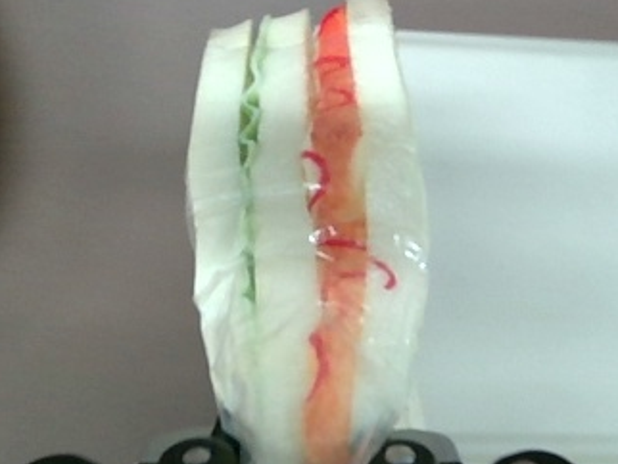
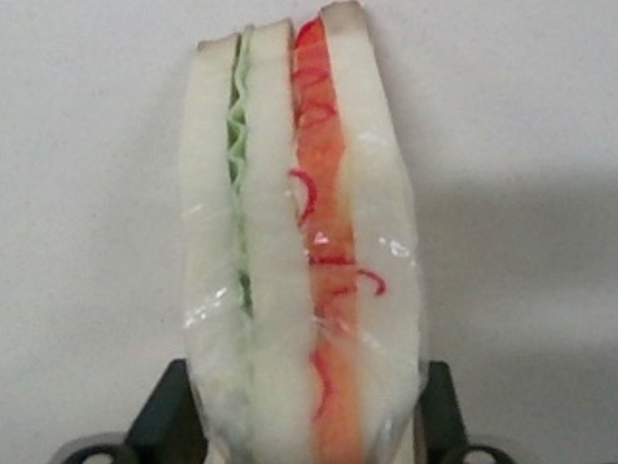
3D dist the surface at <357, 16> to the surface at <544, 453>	13.6cm.
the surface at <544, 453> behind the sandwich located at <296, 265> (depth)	7.5cm.
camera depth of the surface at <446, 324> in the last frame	21.4cm.
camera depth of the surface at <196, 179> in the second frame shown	15.7cm.
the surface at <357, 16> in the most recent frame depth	18.1cm.
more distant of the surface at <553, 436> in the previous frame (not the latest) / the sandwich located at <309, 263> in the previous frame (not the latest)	The surface at <553, 436> in the previous frame (not the latest).
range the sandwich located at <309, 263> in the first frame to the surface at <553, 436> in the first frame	39.0cm.
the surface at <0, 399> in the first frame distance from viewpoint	46.9cm.
